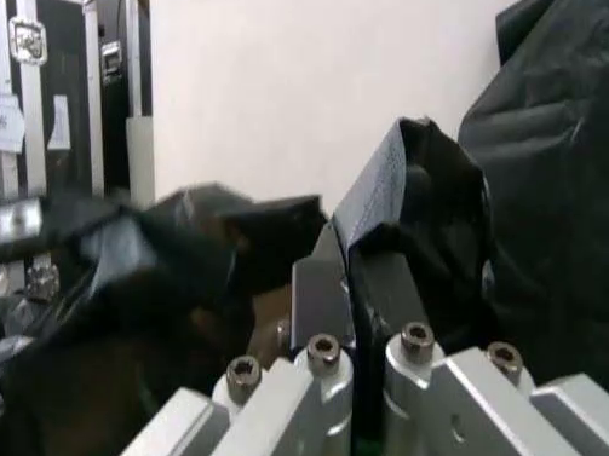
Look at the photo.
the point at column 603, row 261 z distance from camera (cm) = 28.5
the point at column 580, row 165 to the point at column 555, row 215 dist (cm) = 3.2
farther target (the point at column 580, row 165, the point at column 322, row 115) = point at column 322, row 115
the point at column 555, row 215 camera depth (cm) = 30.2
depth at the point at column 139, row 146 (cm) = 107.7
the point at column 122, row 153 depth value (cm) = 135.9
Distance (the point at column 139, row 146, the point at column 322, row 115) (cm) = 75.5
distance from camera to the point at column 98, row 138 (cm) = 106.6
